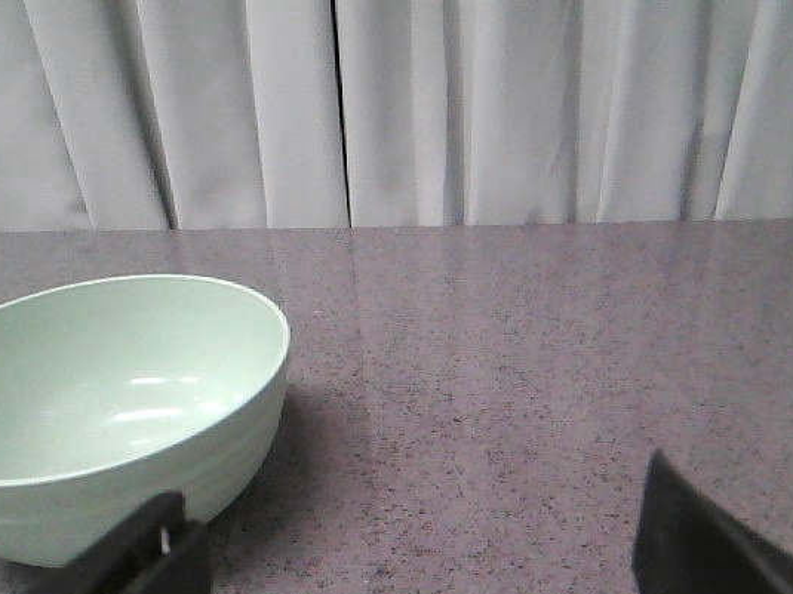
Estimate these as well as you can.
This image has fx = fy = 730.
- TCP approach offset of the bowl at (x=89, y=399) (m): 0.32
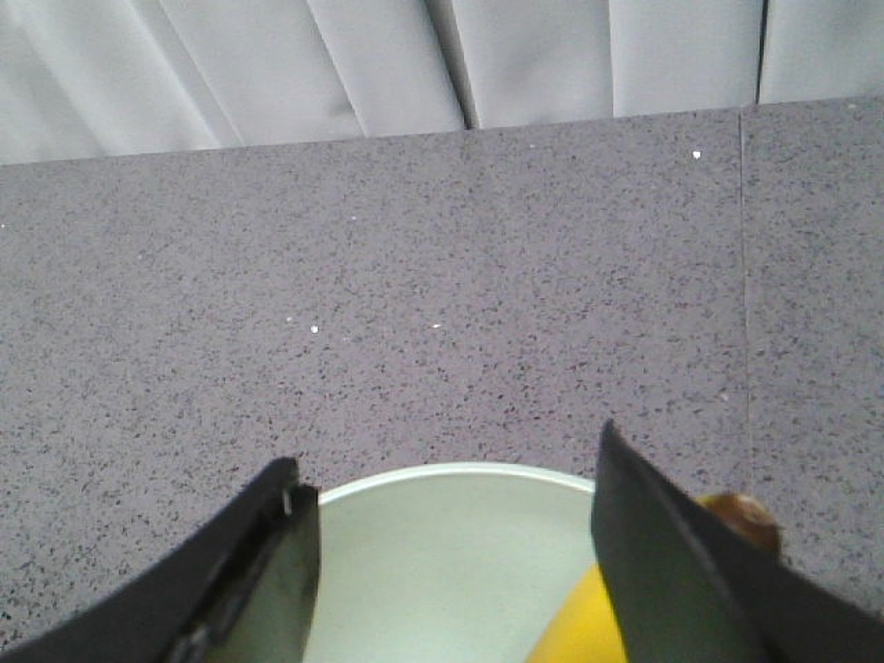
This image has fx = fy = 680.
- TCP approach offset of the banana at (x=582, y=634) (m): 0.02
